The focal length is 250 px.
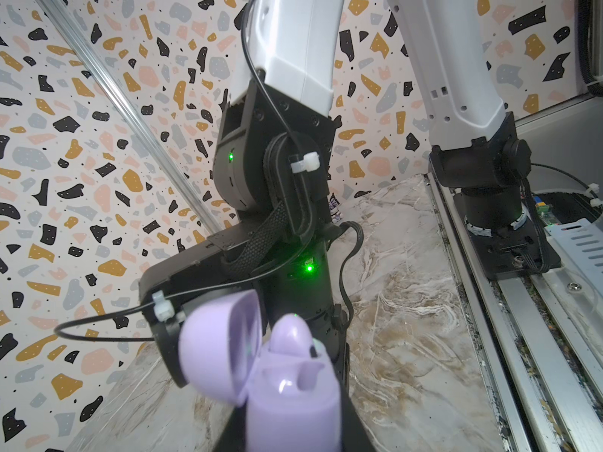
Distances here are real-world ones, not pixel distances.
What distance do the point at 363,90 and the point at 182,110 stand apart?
1.720ft

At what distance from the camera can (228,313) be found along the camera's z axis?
0.209ft

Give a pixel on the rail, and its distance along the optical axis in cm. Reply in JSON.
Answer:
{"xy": [561, 351], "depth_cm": 24.0}

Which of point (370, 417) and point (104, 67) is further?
point (104, 67)

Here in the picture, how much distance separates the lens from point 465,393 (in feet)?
0.80

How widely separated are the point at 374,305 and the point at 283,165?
0.983ft

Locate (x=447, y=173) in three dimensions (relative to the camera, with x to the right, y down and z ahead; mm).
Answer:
(184, -61, 335)

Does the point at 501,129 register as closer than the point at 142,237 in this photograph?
Yes

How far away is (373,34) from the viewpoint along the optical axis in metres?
0.58

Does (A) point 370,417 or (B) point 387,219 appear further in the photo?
(B) point 387,219

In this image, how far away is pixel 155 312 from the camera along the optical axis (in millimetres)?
130

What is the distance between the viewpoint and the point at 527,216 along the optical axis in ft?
1.17

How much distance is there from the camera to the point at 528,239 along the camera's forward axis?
0.33 meters

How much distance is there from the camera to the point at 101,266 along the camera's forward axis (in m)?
0.62

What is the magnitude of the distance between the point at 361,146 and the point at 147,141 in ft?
2.18

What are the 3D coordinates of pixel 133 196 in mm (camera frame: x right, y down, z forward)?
(-498, -81, 737)

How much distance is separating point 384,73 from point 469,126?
1.309 feet

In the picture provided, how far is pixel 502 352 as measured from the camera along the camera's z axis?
26.2 cm

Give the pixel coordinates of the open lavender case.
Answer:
(287,387)
